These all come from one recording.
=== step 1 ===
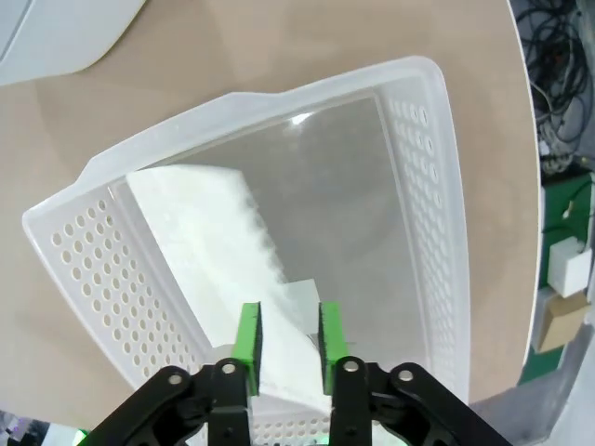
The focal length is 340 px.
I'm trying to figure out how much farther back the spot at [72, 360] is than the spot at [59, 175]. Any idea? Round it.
~10 centimeters
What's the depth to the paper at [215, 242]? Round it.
~22 centimeters
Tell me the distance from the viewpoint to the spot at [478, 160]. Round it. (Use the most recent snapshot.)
~18 centimeters
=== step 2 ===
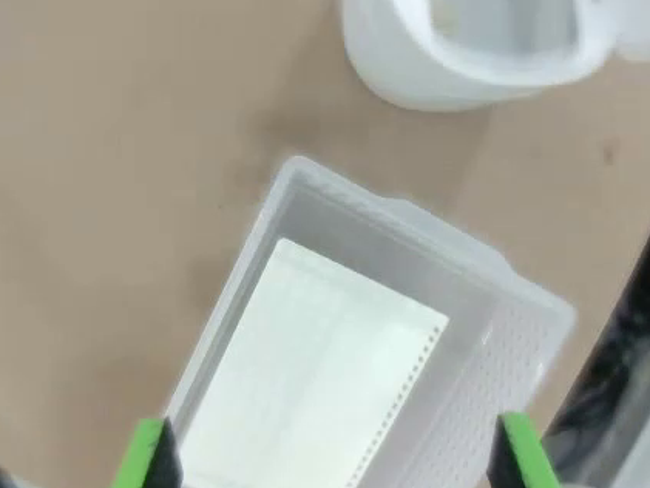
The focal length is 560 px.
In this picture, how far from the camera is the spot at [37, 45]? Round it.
~35 centimeters
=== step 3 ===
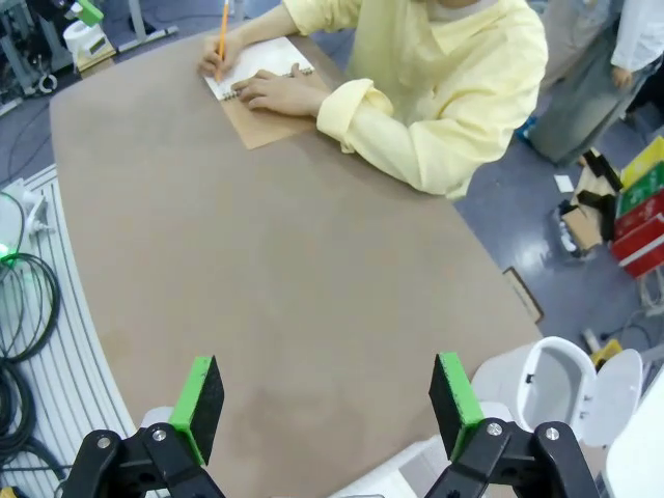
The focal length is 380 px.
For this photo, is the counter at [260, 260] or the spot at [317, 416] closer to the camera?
the spot at [317, 416]
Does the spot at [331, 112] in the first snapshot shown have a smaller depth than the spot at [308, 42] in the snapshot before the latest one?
yes
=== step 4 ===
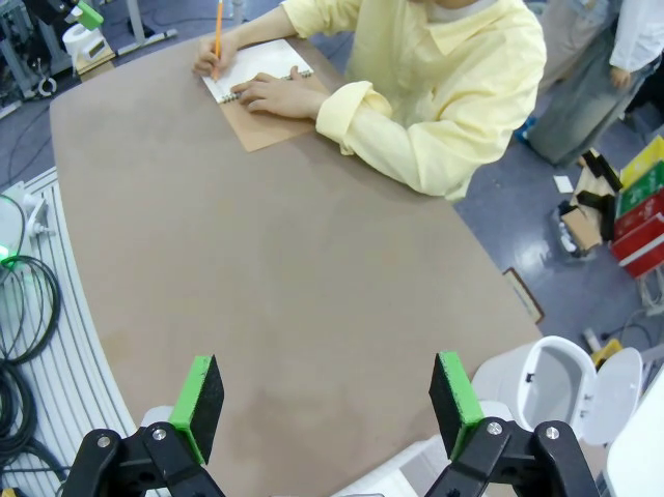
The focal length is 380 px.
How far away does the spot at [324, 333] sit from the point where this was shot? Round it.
~51 centimeters
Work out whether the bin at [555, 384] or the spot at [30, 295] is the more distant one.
the spot at [30, 295]
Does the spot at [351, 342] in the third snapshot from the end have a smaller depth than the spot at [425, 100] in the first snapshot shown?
no
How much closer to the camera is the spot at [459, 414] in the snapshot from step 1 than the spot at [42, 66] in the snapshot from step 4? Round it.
149 centimeters
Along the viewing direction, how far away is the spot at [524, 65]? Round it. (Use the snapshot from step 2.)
~26 centimeters
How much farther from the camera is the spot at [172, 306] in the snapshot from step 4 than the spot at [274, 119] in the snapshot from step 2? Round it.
11 centimeters
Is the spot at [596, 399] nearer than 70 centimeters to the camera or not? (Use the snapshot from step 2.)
no
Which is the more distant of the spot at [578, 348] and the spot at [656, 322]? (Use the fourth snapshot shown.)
the spot at [656, 322]
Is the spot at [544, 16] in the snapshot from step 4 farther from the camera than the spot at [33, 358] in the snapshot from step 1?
yes
